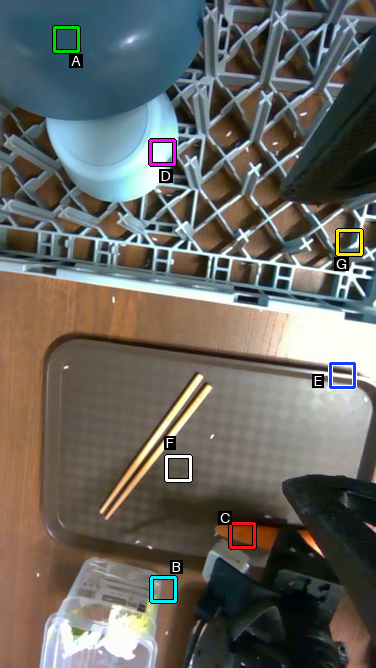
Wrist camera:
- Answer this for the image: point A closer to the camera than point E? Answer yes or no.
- yes
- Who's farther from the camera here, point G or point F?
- point F
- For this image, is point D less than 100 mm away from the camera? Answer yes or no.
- no
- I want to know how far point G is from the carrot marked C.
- 371 mm
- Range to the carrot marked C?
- 423 mm
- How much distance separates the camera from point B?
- 479 mm
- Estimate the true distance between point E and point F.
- 232 mm
